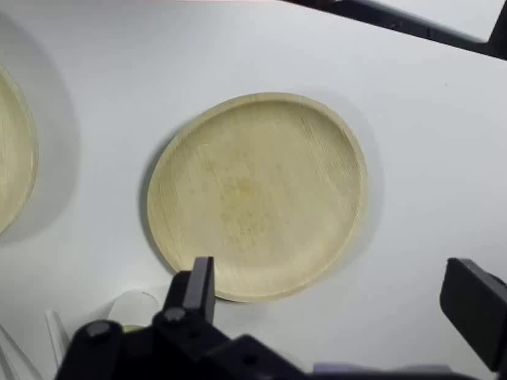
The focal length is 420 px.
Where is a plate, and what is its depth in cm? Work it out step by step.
Location: (259, 196)
Edge pixels: (160, 256), (356, 138)
Size in the image = √((356 - 160)² + (256 - 138)²) = 229 px
Actual size ≈ 25.7 cm
Depth = focal length × actual size / size in the image = 420 × 25.7 / 229 = 47.1 cm
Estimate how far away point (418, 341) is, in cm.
61.3
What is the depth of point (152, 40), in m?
0.415
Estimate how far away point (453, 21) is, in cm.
45.3
